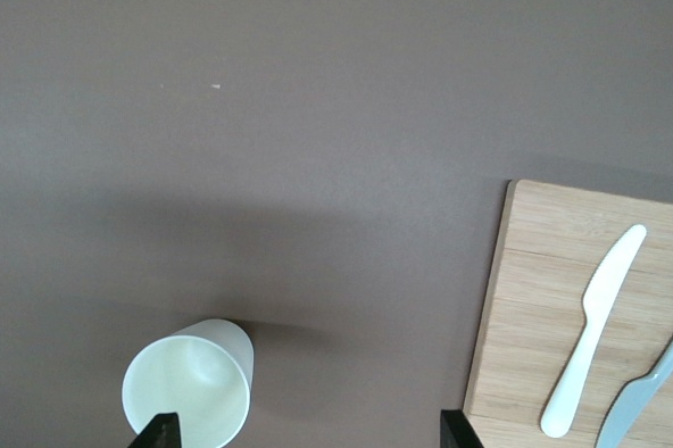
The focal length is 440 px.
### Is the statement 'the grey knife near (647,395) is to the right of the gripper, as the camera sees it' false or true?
true

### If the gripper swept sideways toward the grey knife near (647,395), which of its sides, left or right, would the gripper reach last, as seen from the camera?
right

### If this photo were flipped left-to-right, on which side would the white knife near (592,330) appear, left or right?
left

